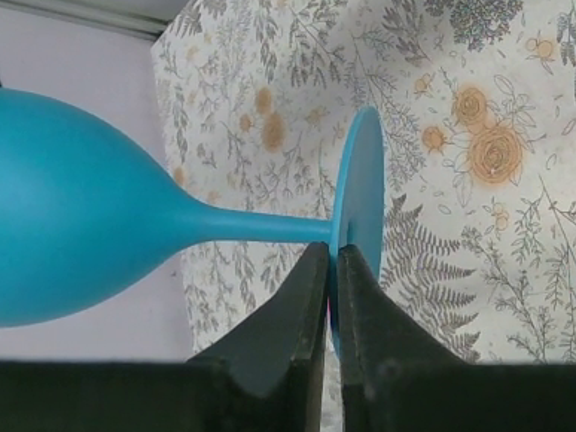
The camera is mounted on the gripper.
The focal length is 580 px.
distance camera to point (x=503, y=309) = 38.7 centimetres
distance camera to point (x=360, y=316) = 9.6 centimetres
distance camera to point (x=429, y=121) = 43.9 centimetres
